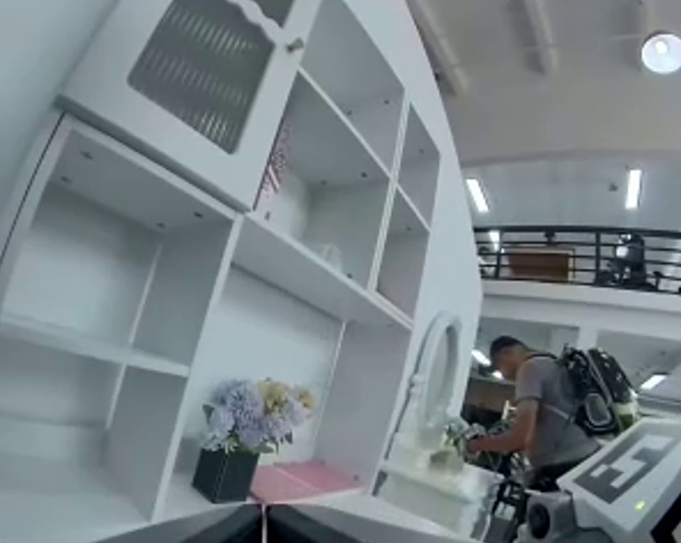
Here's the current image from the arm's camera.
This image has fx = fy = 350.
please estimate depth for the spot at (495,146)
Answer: about 208.7 in
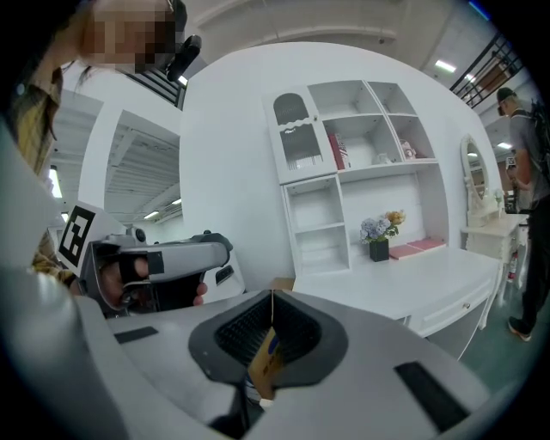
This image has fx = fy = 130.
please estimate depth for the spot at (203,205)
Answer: about 44.0 in
